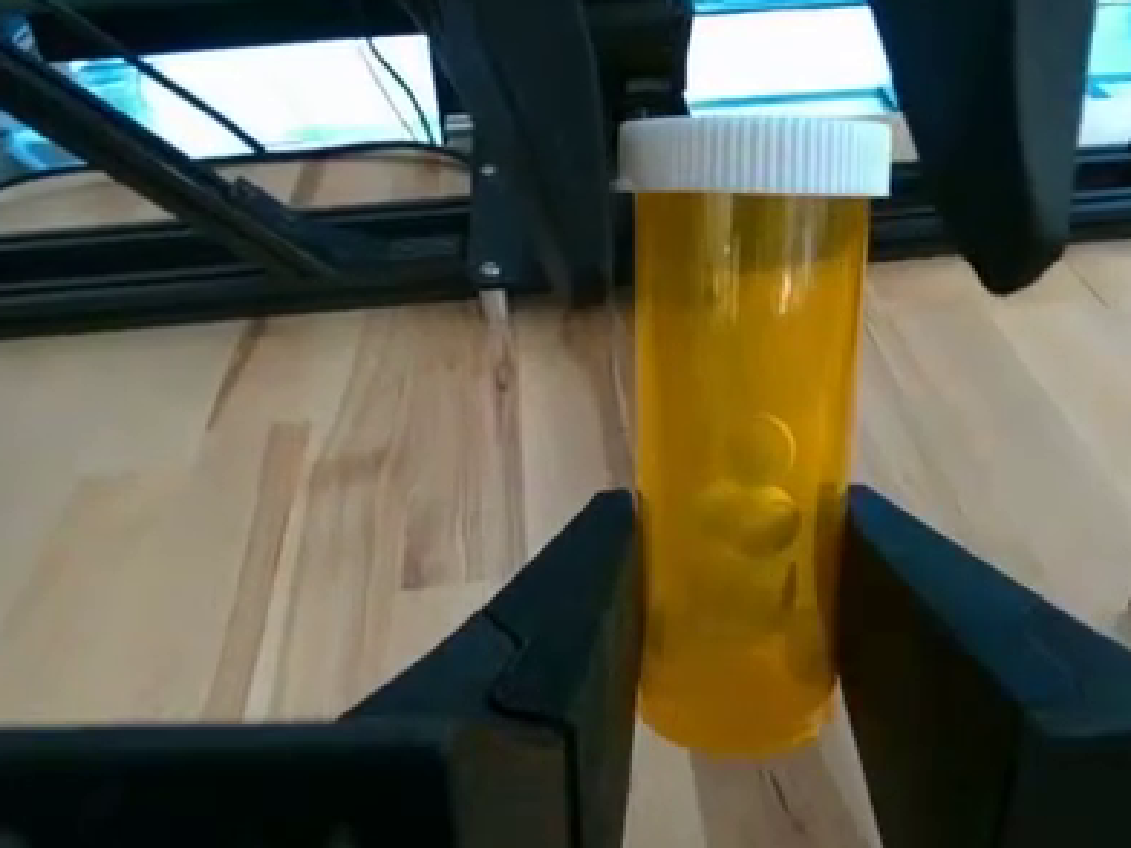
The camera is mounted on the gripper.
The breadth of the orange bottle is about 2.2cm.
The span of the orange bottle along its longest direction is 6.3cm.
